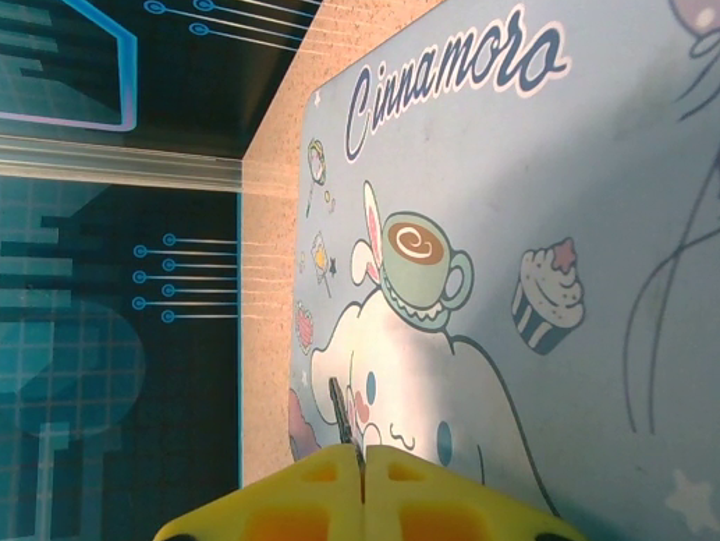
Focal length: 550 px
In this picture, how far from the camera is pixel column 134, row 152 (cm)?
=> About 75.2 cm.
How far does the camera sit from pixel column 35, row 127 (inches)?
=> About 26.7 in.
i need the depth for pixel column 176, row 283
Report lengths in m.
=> About 0.776 m.
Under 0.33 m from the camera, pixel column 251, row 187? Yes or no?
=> No.
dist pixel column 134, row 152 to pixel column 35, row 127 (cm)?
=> About 12.2 cm.
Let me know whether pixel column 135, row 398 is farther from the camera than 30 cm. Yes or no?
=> Yes.
